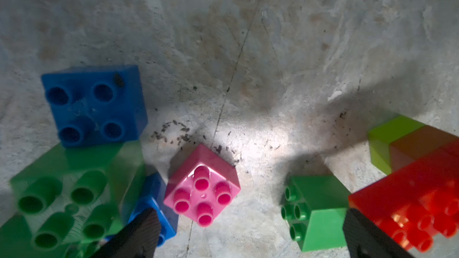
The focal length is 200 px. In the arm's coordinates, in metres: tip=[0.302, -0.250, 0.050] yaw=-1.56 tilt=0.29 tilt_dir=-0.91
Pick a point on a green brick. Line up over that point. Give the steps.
Green brick: at (314, 210)
Spot straight below the gripper: (236, 160)
Error right in the picture ~ 0.044 m
Error up in the picture ~ -0.020 m
Picture right, in the arm's axes = (cos(yaw), sin(yaw)) = (cos(-1.56), sin(-1.56)) = (0.011, -1.000)
Picture up, in the arm's axes = (-sin(yaw), cos(yaw)) = (1.000, 0.011)
Move = error right * picture right + error up * picture up = 0.044 * (0.011, -1.000) + (-0.020) * (1.000, 0.011) = (-0.020, -0.044) m
Goal = tip + move = (0.302, -0.250) + (-0.020, -0.044) = (0.282, -0.294) m
Length of the move = sqrt((-0.020)**2 + (-0.044)**2) = 0.048 m
Lined up already (within 0.02 m)? 0.048 >= 0.02, so no
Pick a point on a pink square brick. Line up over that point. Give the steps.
Pink square brick: at (203, 185)
Spot straight below the gripper: (236, 160)
Error right in the picture ~ -0.022 m
Error up in the picture ~ 0.000 m
Picture right, in the arm's axes = (cos(yaw), sin(yaw)) = (cos(-1.56), sin(-1.56)) = (0.011, -1.000)
Picture up, in the arm's axes = (-sin(yaw), cos(yaw)) = (1.000, 0.011)
Move = error right * picture right + error up * picture up = -0.022 * (0.011, -1.000) + 0.000 * (1.000, 0.011) = (0.000, 0.022) m
Goal = tip + move = (0.302, -0.250) + (0.000, 0.022) = (0.302, -0.228) m
Length of the move = sqrt(0.000**2 + 0.022**2) = 0.022 m
Lined up already (within 0.02 m)? 0.022 >= 0.02, so no
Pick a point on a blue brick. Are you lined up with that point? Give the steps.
Blue brick: at (94, 97)
Spot straight below the gripper: (236, 160)
Error right in the picture ~ -0.064 m
Error up in the picture ~ 0.054 m
Picture right, in the arm's axes = (cos(yaw), sin(yaw)) = (cos(-1.56), sin(-1.56)) = (0.011, -1.000)
Picture up, in the arm's axes = (-sin(yaw), cos(yaw)) = (1.000, 0.011)
Move = error right * picture right + error up * picture up = -0.064 * (0.011, -1.000) + 0.054 * (1.000, 0.011) = (0.053, 0.065) m
Goal = tip + move = (0.302, -0.250) + (0.053, 0.065) = (0.355, -0.185) m
Length of the move = sqrt(0.053**2 + 0.065**2) = 0.084 m
Lined up (within 0.02 m)? 0.084 >= 0.02, so no
